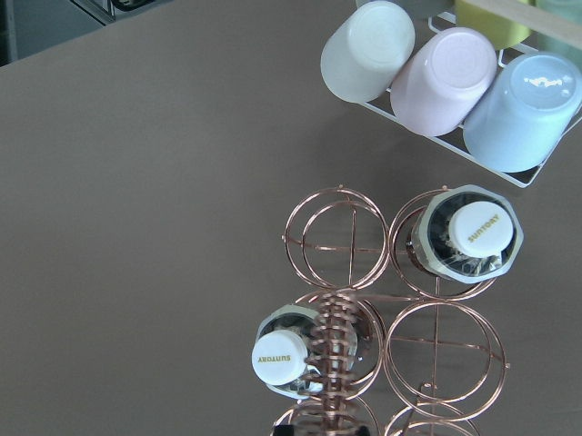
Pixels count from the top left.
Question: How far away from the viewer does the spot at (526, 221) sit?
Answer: 42.3 cm

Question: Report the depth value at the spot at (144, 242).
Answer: 55.8 cm

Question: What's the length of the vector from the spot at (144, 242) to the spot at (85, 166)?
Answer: 14.8 cm

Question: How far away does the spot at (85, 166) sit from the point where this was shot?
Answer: 59.7 cm

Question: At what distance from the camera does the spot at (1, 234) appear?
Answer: 63.5 cm

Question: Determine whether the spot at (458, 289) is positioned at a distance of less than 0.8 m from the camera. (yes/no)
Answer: yes

